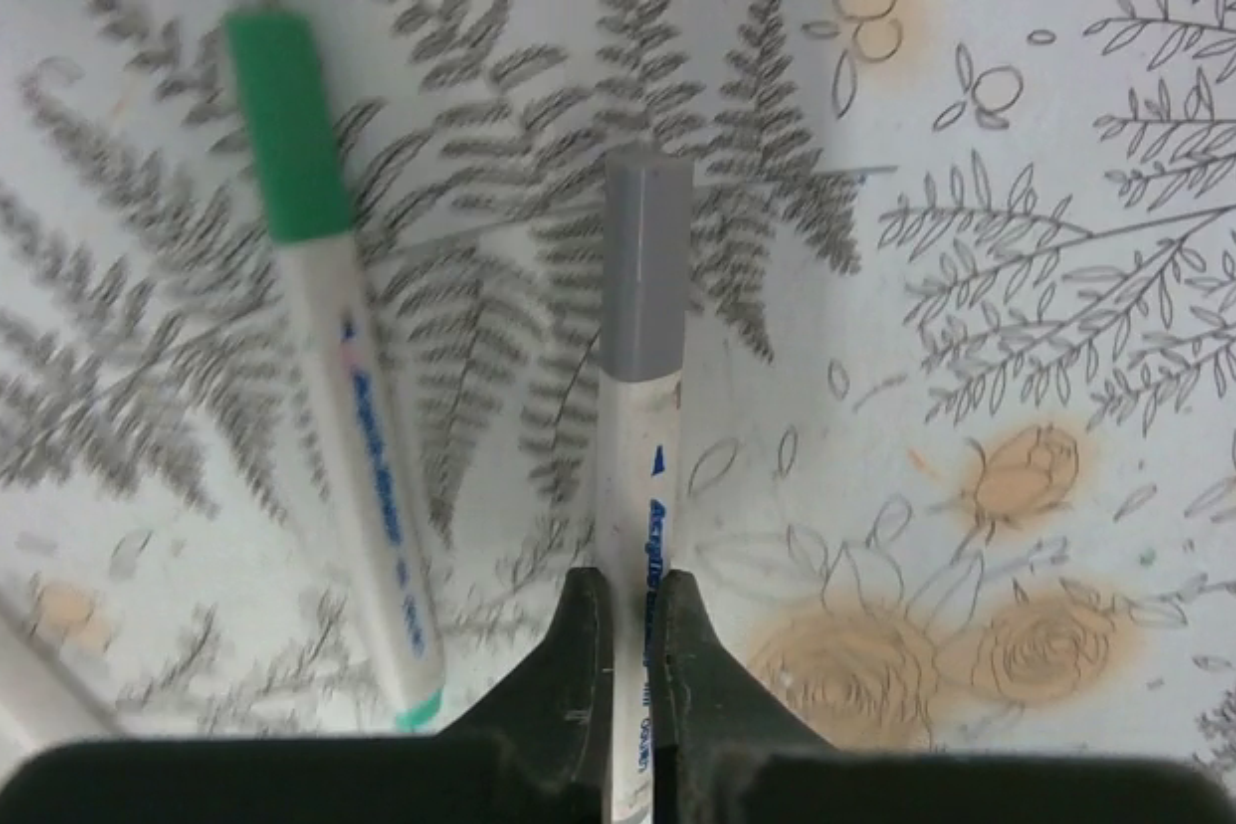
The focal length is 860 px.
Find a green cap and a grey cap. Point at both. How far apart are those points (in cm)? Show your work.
Green cap: at (279, 108), depth ≈ 12.1 cm
Grey cap: at (649, 178), depth ≈ 11.1 cm
Difference in the image plane ≈ 5.4 cm
Depth difference = 12.1 − 11.1 = 1.0 cm
Total distance = √(difference in the image plane² + depth difference²) = √(5.4² + 1.0²) = 5.5 cm
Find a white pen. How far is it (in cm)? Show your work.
Position in the image: (357, 502)
Edges: (304, 375), (378, 359)
Size in the image = √((378 − 304)² + (375 − 359)²) = 76 px
True size ≈ 1.2 cm
Distance = focal length × true size / size in the image = 860 × 1.2 / 76 = 13.6 cm
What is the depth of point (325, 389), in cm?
13.5
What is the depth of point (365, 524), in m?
0.149
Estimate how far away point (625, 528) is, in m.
0.133
